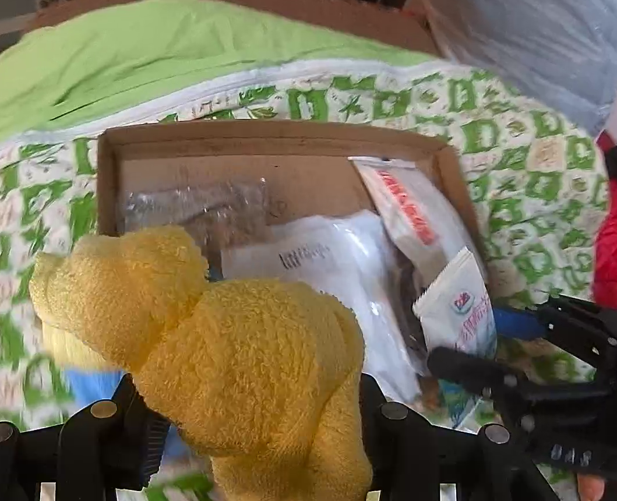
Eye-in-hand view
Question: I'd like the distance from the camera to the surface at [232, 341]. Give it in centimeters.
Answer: 8 cm

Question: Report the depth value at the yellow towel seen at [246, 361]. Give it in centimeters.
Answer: 7 cm

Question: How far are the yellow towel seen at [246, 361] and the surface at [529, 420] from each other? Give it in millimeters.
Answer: 147 mm

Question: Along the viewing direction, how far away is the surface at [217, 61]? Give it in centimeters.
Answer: 26 cm

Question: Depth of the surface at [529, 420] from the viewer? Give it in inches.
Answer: 5 in

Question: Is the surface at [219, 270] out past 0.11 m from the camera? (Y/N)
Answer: Y

